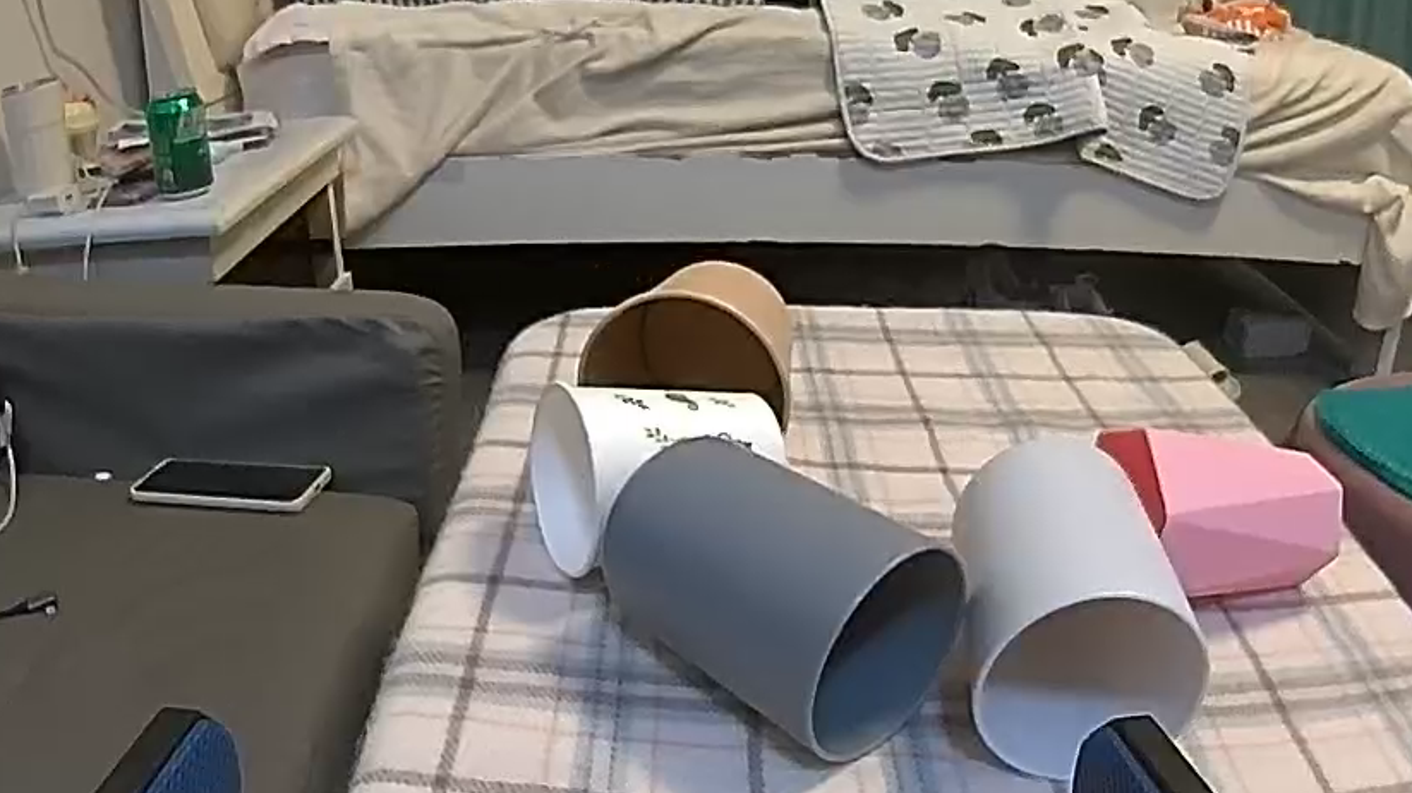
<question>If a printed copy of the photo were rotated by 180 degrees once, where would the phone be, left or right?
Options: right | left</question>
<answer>right</answer>
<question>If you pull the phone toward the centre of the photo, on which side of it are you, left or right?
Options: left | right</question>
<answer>right</answer>
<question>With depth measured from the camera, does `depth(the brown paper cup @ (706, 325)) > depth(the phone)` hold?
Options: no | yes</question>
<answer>no</answer>
